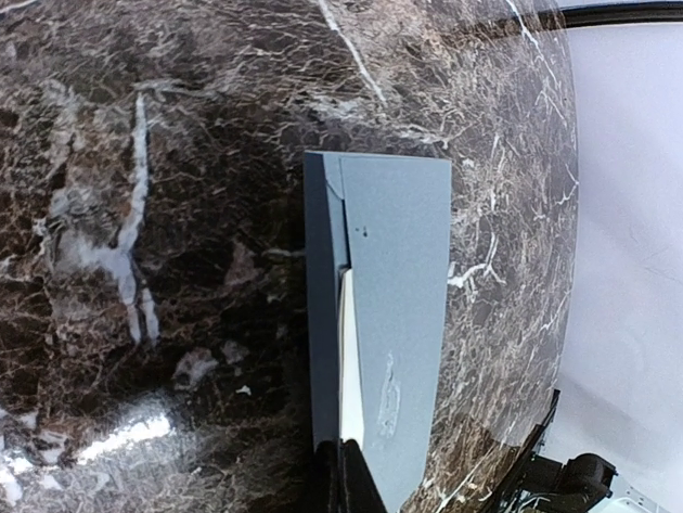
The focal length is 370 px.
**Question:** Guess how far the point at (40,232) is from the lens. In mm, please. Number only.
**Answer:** 73

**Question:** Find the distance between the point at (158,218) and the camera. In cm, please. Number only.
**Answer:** 10

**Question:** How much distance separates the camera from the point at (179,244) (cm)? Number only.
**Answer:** 10

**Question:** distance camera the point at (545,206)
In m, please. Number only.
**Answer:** 0.36

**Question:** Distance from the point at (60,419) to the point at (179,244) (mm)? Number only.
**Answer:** 64

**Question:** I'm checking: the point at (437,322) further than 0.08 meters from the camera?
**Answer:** Yes

